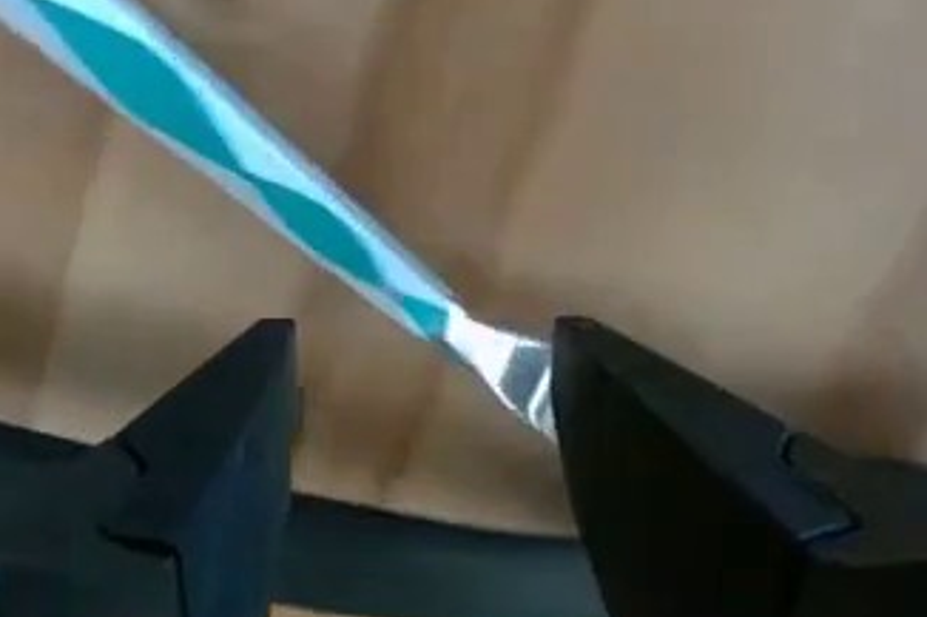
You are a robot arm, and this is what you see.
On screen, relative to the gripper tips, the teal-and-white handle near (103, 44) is higher.
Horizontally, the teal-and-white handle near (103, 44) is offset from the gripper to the left.
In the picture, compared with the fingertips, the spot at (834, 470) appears lower.
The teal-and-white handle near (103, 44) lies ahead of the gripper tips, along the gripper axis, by 1 in.
